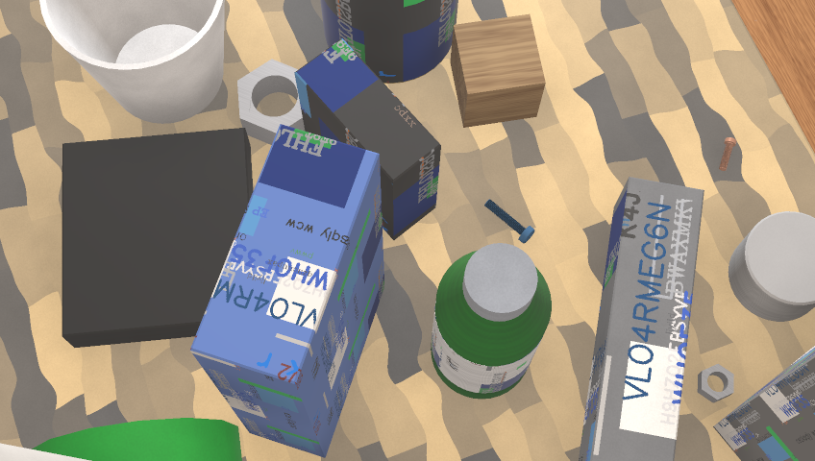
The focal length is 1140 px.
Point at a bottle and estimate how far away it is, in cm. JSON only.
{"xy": [488, 321], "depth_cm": 47.9}
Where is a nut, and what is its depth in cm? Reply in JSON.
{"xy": [725, 378], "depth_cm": 57.4}
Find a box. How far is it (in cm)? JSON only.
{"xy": [148, 231], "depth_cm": 57.8}
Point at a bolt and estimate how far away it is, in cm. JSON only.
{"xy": [510, 222], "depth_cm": 60.1}
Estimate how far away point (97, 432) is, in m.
0.418
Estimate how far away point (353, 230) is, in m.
0.425
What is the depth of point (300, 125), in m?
0.611
